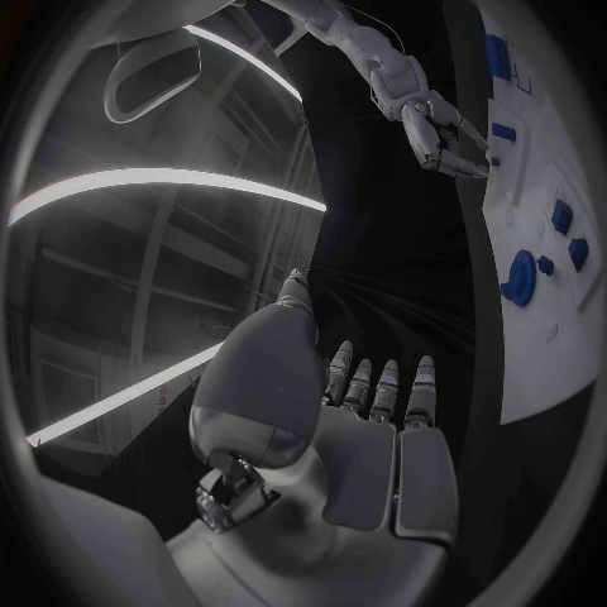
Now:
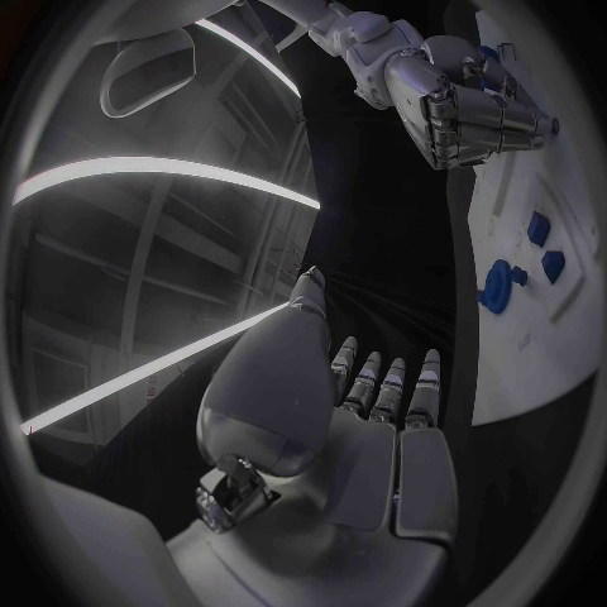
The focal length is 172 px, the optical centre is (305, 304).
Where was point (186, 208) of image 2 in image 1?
[192, 217]
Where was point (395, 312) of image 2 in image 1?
[407, 311]
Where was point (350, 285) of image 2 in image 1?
[360, 286]
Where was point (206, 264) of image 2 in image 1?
[214, 272]
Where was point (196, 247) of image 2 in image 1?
[203, 255]
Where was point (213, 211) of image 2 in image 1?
[219, 219]
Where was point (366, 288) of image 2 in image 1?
[376, 289]
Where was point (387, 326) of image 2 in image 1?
[399, 326]
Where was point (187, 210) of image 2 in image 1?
[193, 219]
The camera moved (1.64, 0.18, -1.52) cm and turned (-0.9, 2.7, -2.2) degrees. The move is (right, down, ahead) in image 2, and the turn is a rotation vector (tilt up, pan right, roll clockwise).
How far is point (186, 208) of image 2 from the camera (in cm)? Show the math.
Match in image 1: (192, 217)
Lens distortion: too large to triangulate
Depth by eye ≈ 180.9 cm
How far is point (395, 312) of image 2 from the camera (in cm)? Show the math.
Match in image 1: (407, 311)
Lens distortion: too large to triangulate
Depth by eye ≈ 106.8 cm
